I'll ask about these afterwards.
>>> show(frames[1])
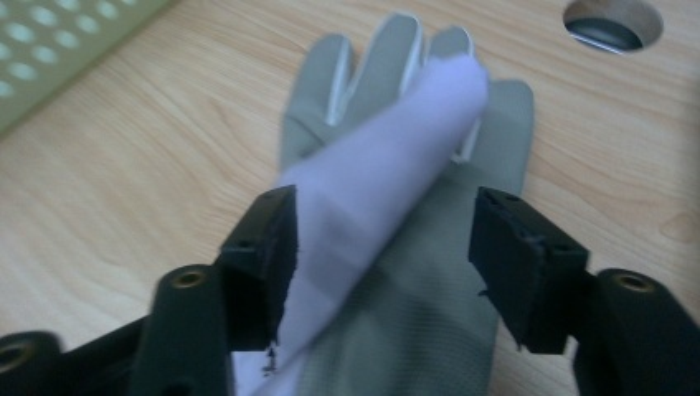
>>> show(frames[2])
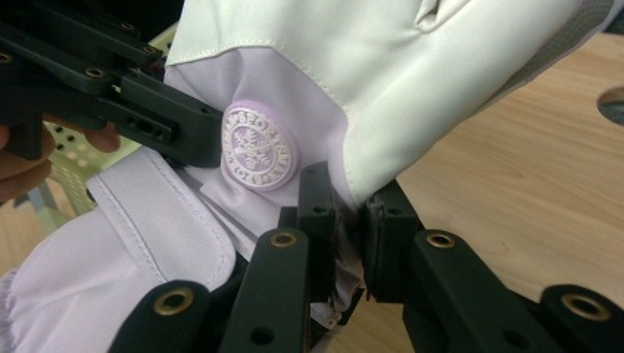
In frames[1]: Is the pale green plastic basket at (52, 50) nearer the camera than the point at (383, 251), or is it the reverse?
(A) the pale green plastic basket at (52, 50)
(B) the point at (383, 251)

B

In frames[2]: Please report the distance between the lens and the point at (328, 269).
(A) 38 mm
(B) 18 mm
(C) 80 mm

C

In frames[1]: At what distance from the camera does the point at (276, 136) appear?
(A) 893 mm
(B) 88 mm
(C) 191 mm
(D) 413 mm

C

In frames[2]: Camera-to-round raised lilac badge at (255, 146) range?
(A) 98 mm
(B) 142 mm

A

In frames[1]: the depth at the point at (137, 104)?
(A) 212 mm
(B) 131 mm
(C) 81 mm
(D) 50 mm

A

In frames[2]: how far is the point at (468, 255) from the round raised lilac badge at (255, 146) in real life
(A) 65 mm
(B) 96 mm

A

